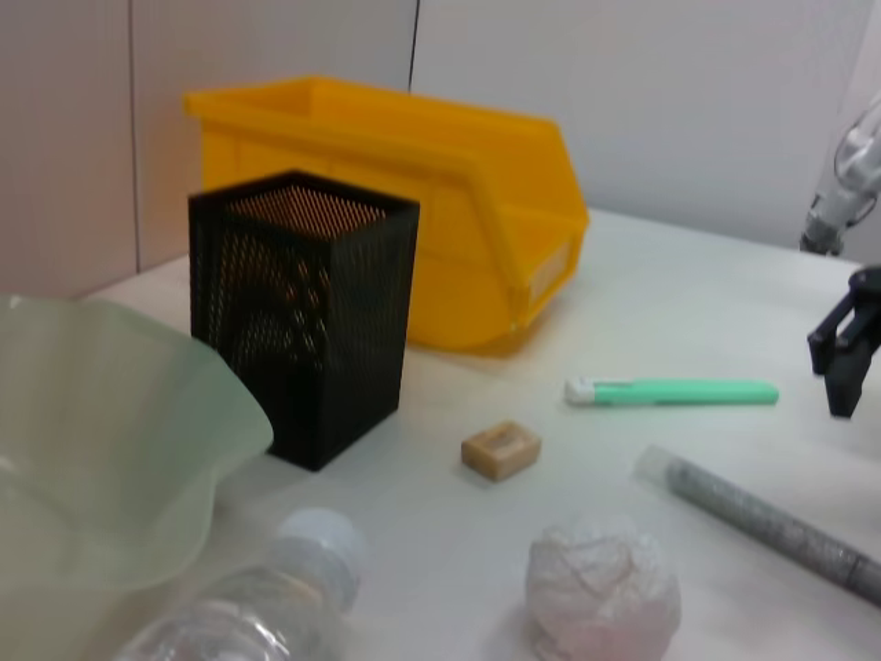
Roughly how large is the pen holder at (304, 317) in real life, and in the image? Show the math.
Actual span ~ 13.4 cm
Edges: (278, 455), (307, 175)
Span in the image = sqrt((307 - 278)**2 + (455 - 175)**2) = 281 px
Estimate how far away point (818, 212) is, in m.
1.895
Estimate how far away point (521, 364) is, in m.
0.486
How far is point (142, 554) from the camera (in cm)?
30.8
